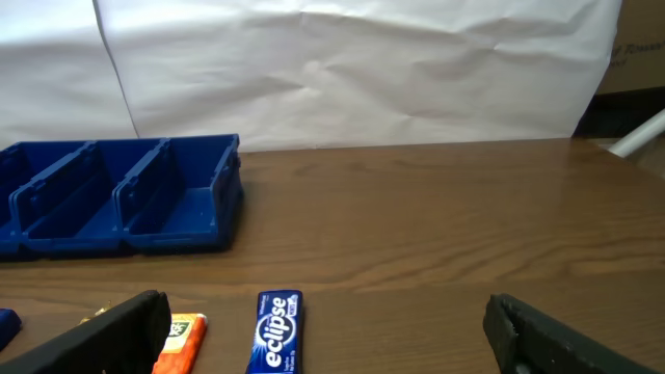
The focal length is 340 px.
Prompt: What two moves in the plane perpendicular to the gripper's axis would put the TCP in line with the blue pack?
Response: left 1.8 inches, down 5.8 inches

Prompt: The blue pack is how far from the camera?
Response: 10.4 inches

